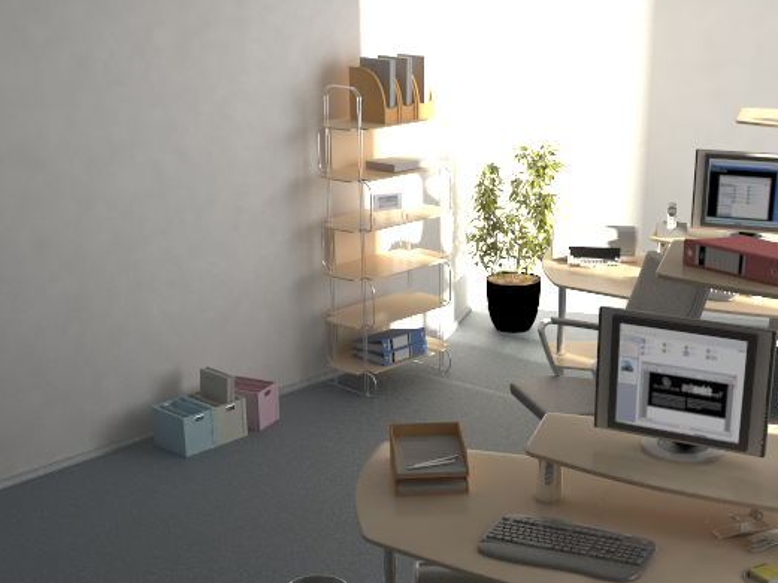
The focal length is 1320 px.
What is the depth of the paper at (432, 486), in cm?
416.7
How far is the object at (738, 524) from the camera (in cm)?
378.5
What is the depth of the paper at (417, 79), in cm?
677.8
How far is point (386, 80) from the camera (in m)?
6.591
